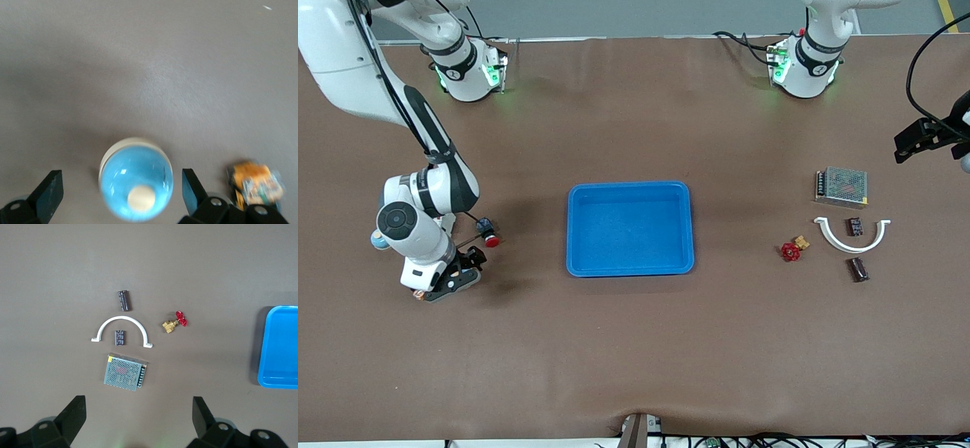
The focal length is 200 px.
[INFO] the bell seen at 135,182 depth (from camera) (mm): 145
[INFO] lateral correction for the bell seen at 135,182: right
